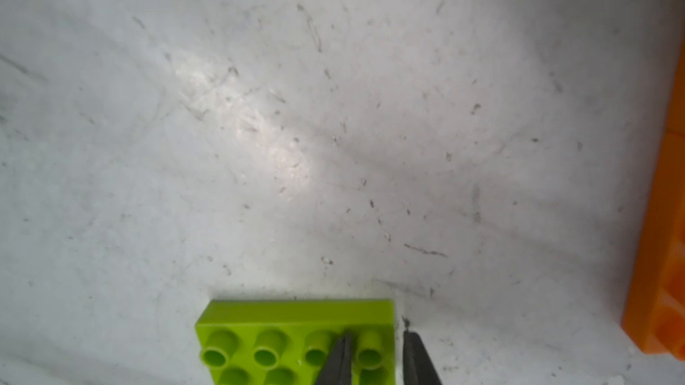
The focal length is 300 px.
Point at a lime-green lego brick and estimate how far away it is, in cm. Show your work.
Location: (242, 331)
Edges: (200, 353), (394, 352)
Size in pixels = √((394 - 200)² + (353 - 352)²) = 194 px
True size ≈ 5.9 cm
Depth = focal length · true size / size in pixels = 300 · 5.9 / 194 = 9.1 cm
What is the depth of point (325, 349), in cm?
8.9
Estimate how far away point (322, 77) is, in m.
0.076
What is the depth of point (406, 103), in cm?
7.7
